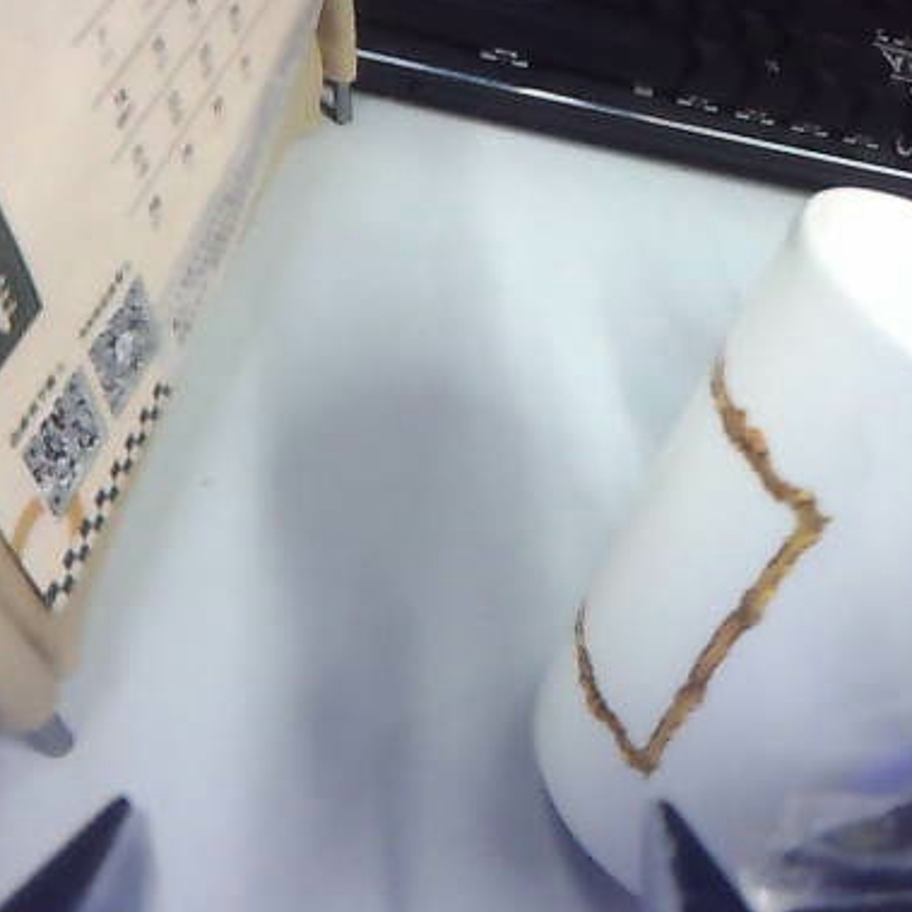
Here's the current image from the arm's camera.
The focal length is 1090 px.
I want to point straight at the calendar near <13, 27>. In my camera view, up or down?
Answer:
Up
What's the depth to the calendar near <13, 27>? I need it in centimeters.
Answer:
13.9 centimetres
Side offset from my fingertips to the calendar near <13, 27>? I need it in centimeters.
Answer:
5.3 centimetres left
